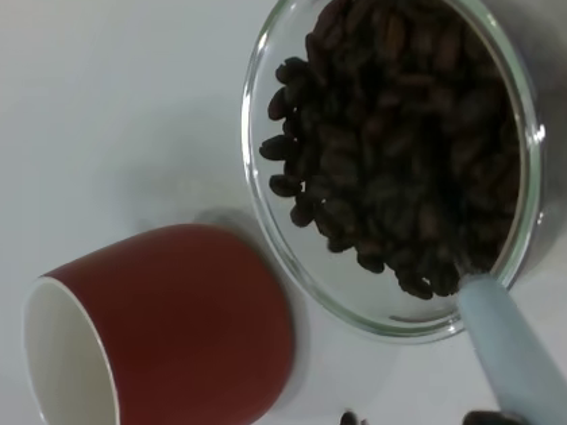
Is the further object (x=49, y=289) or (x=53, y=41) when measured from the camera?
(x=53, y=41)

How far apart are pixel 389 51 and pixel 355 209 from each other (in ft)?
0.132

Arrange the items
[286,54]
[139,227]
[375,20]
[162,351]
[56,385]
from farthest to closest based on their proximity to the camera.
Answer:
[139,227]
[56,385]
[162,351]
[286,54]
[375,20]

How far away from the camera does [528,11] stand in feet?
0.789

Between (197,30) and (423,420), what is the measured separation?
0.605 feet

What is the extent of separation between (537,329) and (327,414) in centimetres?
11.1

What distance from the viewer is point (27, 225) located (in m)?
0.520

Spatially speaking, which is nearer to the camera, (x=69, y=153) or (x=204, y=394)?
(x=204, y=394)

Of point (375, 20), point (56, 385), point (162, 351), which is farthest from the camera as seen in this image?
point (56, 385)

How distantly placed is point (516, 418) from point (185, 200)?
0.913 ft

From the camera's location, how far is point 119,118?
0.413m

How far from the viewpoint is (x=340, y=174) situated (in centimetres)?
20.6

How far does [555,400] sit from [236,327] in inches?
8.00

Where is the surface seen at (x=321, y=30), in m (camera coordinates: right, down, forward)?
(0.010, -0.046, 0.211)

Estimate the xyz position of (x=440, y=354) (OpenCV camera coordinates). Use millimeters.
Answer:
(55, 50, 291)

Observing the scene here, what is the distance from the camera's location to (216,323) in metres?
0.313

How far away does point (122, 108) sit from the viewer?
409 mm

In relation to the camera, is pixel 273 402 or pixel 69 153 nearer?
pixel 273 402

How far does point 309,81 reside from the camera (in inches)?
8.65

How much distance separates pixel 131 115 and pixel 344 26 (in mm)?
219

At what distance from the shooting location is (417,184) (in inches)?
7.55

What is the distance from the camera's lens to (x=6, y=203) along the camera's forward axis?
538mm

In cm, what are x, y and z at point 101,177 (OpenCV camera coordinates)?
(-9.8, -1.9, 43.8)
